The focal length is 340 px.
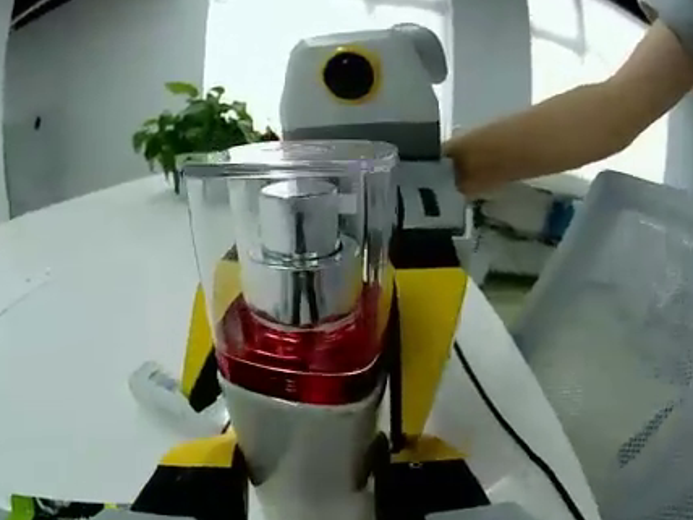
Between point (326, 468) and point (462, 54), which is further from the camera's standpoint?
point (462, 54)

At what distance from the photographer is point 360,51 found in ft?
0.43

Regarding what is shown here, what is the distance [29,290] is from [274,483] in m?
0.46

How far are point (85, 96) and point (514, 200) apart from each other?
11.422 ft

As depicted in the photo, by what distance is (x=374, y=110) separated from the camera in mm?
145

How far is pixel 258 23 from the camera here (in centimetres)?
200.5

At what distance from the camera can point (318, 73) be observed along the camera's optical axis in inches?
5.44

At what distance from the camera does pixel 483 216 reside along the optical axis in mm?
2229

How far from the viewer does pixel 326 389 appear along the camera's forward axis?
0.07 metres

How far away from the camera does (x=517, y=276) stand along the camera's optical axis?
95.76 inches

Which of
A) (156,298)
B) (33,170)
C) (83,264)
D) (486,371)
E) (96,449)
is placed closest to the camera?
(96,449)

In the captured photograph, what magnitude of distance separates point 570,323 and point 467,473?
0.877 feet

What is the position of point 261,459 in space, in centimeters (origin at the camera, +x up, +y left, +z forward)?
(-5.1, 2.1, 7.5)

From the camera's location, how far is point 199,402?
3.05 inches

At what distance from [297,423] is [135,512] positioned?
4.3 centimetres

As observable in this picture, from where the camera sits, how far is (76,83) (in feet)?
6.32

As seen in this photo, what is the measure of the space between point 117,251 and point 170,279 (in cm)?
17.2

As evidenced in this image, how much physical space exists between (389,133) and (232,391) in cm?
12.9

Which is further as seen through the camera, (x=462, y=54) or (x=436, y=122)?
(x=462, y=54)

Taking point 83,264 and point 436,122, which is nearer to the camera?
point 436,122

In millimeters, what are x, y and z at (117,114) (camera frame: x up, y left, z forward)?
(1205, 1777, 2090)

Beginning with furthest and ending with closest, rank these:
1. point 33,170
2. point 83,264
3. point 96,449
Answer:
1. point 33,170
2. point 83,264
3. point 96,449

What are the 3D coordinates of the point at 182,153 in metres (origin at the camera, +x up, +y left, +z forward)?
(0.298, 0.439, 0.820)
